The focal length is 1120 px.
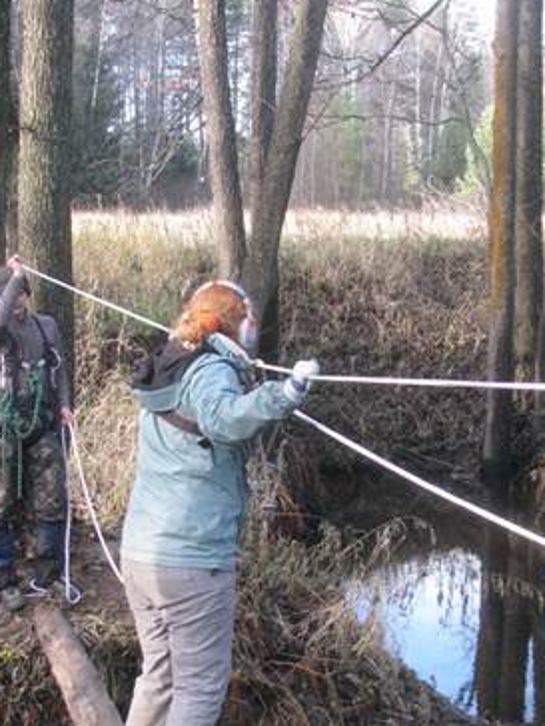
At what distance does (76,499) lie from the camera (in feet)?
26.4

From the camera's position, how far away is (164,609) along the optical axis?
391cm

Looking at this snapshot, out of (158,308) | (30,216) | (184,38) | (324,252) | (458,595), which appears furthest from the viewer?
(184,38)

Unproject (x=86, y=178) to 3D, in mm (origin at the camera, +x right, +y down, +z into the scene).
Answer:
(-4571, -4531, 27779)

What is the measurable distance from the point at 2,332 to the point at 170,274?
8021 mm

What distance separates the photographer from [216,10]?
11.7 m

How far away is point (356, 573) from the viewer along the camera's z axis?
9781 millimetres

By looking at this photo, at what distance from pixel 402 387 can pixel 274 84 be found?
4488mm

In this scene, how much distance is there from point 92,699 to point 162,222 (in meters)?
11.8

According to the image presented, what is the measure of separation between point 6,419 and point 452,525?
24.7 feet

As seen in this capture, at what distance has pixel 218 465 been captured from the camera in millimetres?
3884

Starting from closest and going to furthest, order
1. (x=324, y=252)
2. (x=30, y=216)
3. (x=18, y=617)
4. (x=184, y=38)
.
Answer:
1. (x=18, y=617)
2. (x=30, y=216)
3. (x=324, y=252)
4. (x=184, y=38)

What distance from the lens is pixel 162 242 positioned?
50.2 ft

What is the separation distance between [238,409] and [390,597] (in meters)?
6.62

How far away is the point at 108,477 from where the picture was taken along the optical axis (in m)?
8.32

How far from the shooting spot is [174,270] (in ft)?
47.5

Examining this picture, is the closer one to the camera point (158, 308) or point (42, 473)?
point (42, 473)

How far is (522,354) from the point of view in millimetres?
15455

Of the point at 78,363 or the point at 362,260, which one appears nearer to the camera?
the point at 78,363

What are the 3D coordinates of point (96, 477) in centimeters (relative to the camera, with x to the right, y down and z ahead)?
(-132, 86, 835)

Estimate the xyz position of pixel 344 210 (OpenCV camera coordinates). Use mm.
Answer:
(1206, -2570, 19295)

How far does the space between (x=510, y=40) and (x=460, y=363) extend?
181 inches

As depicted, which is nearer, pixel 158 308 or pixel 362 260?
pixel 158 308
